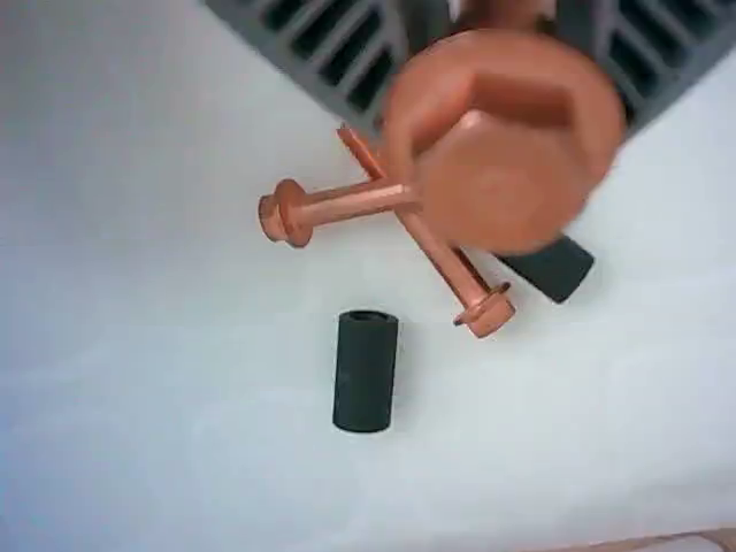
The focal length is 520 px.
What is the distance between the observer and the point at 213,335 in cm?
33.5

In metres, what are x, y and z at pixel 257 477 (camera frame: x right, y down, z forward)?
(-0.066, 0.121, 0.313)

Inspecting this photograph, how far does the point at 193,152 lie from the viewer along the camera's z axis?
357 mm

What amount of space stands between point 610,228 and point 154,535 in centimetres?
34.8

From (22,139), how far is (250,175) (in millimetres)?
161

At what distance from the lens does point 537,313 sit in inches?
13.43

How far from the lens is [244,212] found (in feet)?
1.16

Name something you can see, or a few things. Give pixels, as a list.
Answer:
- copper bolt (501, 151)

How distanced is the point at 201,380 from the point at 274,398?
4.7 centimetres

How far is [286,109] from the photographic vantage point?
36.4 cm

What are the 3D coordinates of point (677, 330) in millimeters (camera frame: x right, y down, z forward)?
(202, 35, 340)

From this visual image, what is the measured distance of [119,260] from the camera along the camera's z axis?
1.133ft

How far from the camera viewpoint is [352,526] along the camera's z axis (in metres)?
0.31

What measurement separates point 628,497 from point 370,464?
0.16 m

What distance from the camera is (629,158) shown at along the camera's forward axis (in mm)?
370
